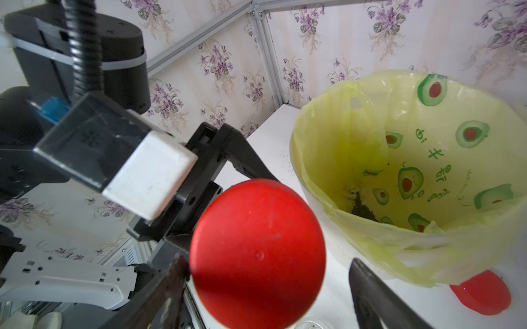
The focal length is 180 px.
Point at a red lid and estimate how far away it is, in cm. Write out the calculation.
Pixel: (258, 249)
Endpoints: (190, 254), (325, 254)
Size in pixels = 325 − 190 = 135 px
Actual size ≈ 6.4 cm
Distance = focal length × actual size / size in pixels = 180 × 6.4 / 135 = 8.5 cm
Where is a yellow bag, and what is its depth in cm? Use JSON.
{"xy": [407, 138], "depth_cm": 33.9}
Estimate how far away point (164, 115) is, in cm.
62.2
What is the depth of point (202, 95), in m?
0.676
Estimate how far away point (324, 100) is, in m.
0.334
